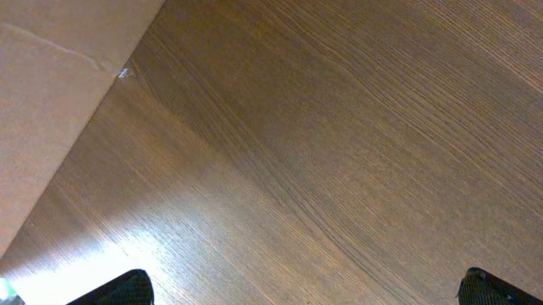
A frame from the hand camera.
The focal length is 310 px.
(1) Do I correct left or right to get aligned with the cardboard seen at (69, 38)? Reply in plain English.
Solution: To reach the cardboard seen at (69, 38), the hand has to go left.
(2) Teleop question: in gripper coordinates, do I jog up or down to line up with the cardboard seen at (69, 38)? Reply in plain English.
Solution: In the tool frame, pointing straight at the cardboard seen at (69, 38) requires the gripper to move up.
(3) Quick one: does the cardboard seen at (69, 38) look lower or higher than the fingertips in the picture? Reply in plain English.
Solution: The cardboard seen at (69, 38) is higher in the picture.
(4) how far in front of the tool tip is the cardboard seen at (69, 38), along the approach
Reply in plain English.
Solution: Moving straight along its axis, the tool tip reaches the level of the cardboard seen at (69, 38) after 32.3 centimetres.
